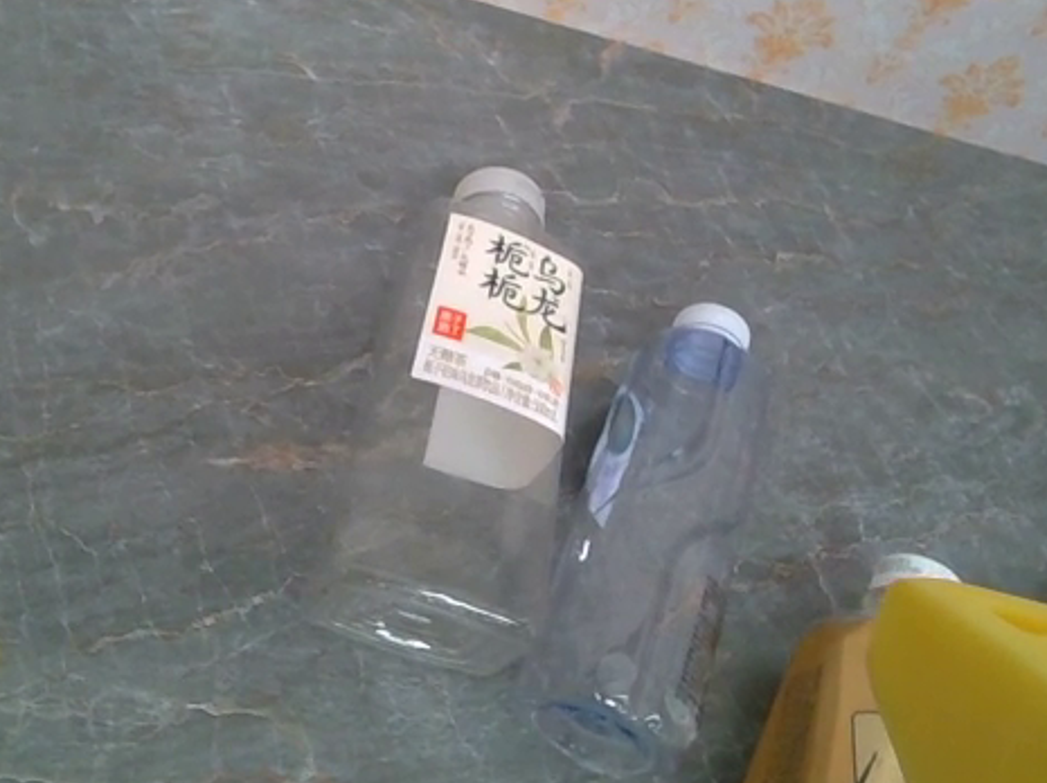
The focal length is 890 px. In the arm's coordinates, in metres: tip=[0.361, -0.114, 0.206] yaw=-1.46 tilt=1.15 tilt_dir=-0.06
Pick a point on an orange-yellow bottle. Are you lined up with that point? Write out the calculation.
Orange-yellow bottle: pixel (822, 772)
Spot straight below the gripper: below the picture
Gap right in the picture ≈ 0.169 m
Gap up in the picture ≈ 0.018 m
Picture right, in the arm's axes = (cos(yaw), sin(yaw)) = (cos(-1.46), sin(-1.46)) = (0.111, -0.994)
Picture up, in the arm's axes = (-sin(yaw), cos(yaw)) = (0.994, 0.111)
Move = gap right × picture right + gap up × picture up = 0.169 × (0.111, -0.994) + 0.018 × (0.994, 0.111) = (0.037, -0.166) m
Goal = tip + move = (0.361, -0.114) + (0.037, -0.166) = (0.398, -0.280) m
Distance to move = √(0.037² + (-0.166)²) = 0.170 m
Lined up (within 0.02 m)? 0.170 ≥ 0.02, so no
